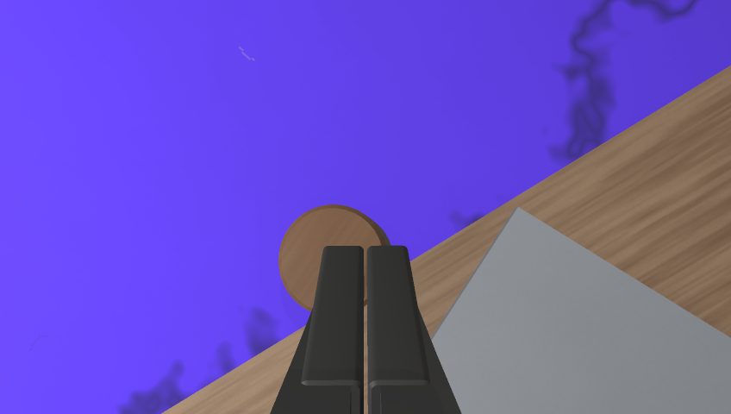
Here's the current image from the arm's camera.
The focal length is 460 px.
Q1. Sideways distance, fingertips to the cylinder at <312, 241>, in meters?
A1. left by 0.014

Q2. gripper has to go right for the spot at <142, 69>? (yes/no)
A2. no

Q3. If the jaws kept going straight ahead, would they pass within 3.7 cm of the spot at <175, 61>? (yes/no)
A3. no

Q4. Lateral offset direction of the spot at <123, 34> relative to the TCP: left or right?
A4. left

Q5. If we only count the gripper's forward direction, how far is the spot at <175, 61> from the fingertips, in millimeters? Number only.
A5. 71

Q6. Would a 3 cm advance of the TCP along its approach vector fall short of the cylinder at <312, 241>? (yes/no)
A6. no

